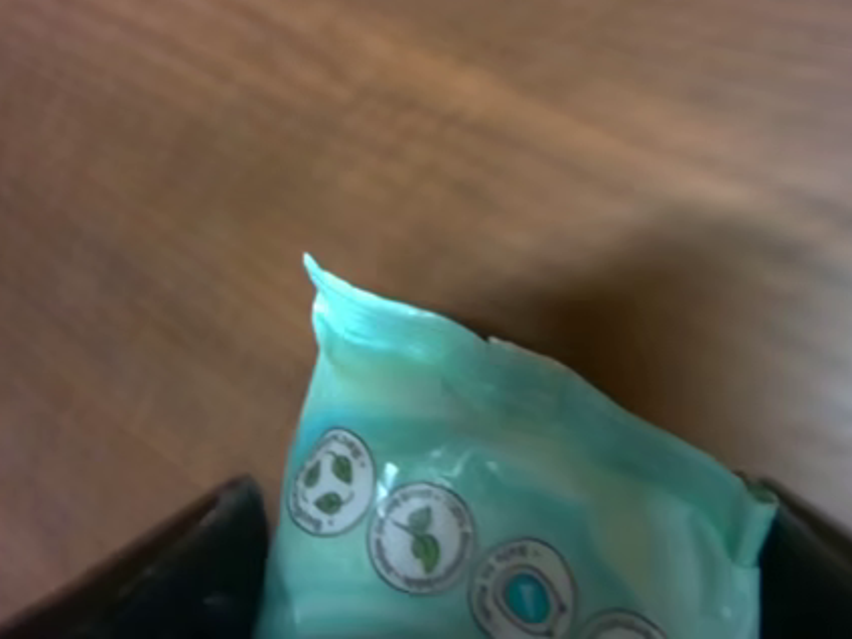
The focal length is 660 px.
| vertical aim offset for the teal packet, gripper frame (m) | up 0.014 |
